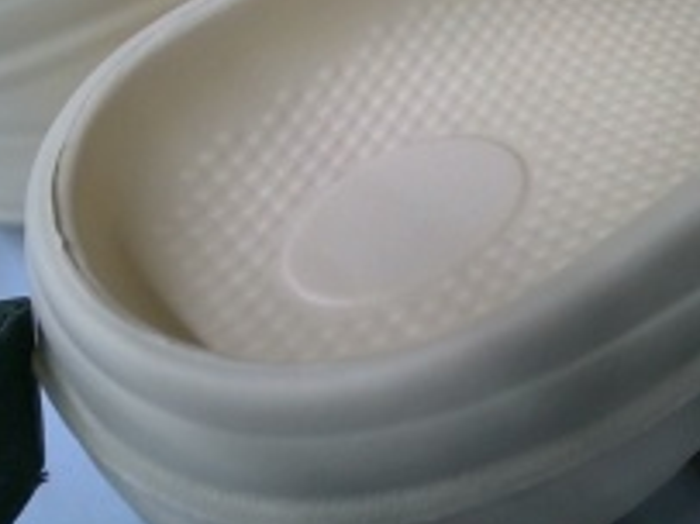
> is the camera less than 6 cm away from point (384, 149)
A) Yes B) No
B)
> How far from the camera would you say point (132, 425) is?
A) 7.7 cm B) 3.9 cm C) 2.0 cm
A)
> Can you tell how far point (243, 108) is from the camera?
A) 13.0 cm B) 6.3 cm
A)
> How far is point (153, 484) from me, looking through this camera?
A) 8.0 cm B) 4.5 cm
A)
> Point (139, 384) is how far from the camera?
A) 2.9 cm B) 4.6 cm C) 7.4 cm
C)
